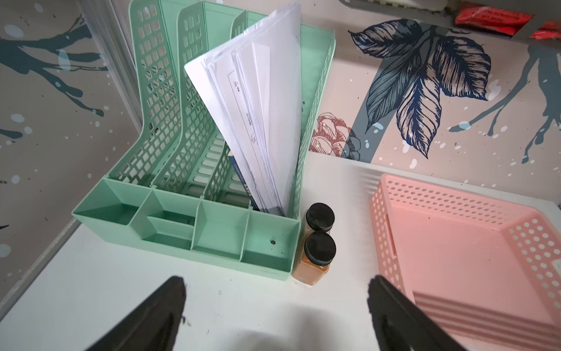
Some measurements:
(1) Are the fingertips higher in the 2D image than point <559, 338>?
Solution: Yes.
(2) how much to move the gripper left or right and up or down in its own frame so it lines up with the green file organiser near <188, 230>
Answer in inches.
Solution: Go 5.8 inches to the left and 5.6 inches down.
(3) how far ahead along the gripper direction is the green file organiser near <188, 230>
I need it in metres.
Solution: Estimated 0.187 metres.
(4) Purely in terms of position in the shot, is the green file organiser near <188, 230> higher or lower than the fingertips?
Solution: In the shot, the green file organiser near <188, 230> appears higher than the fingertips.
